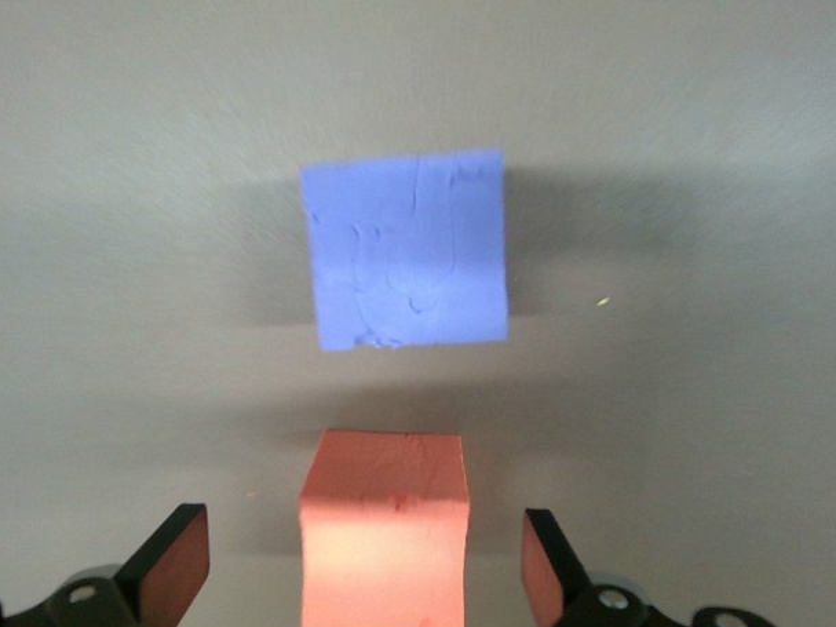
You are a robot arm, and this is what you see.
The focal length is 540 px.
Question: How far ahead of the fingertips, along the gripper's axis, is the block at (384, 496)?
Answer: 3.2cm

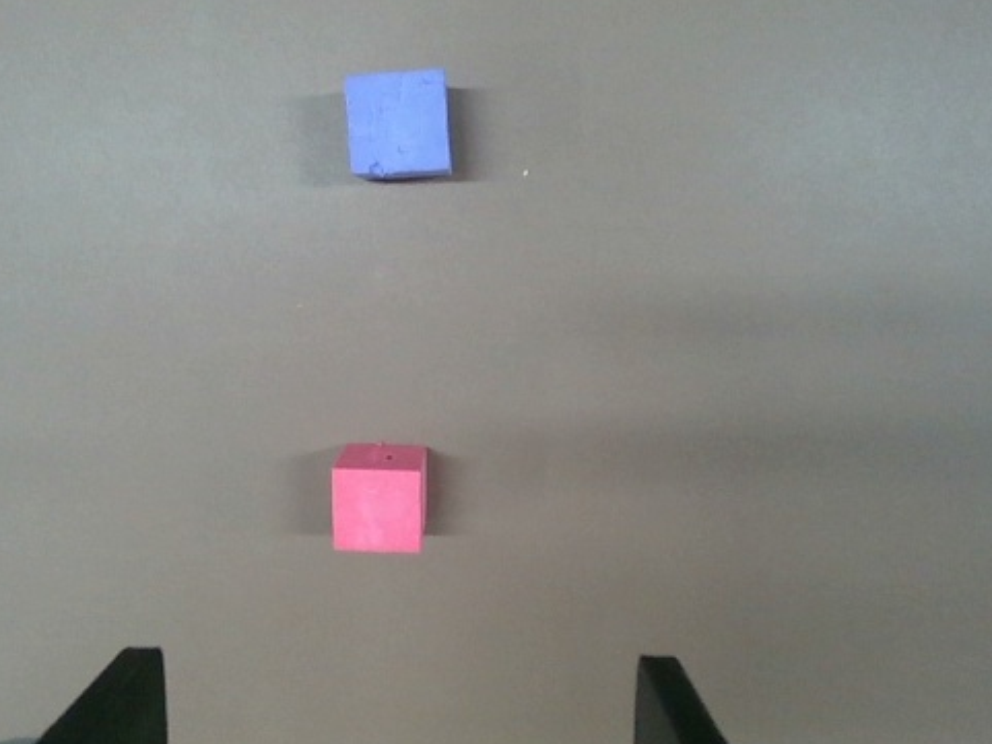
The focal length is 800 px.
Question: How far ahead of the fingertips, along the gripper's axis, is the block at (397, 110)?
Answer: 34.0cm

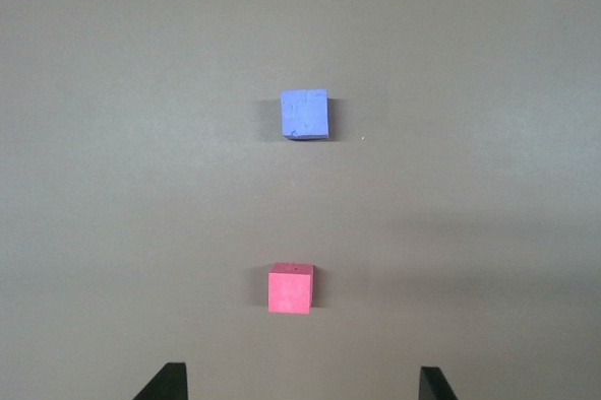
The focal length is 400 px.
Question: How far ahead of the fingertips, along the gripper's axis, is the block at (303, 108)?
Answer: 37.7cm

